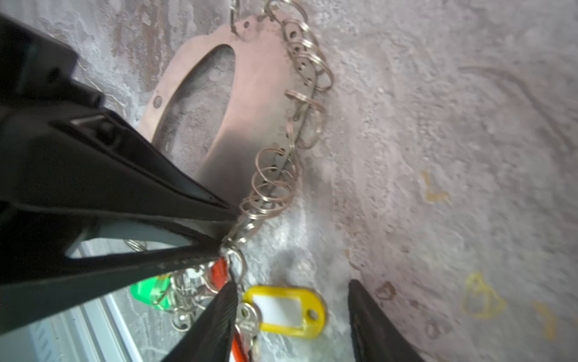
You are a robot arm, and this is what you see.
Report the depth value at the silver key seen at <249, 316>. approximately 11.8 cm
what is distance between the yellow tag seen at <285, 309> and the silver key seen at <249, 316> approximately 2.4 cm
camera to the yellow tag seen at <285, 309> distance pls approximately 11.0 cm
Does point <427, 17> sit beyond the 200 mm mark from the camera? no
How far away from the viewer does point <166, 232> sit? approximately 10.8 cm
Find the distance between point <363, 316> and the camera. approximately 7.4 cm
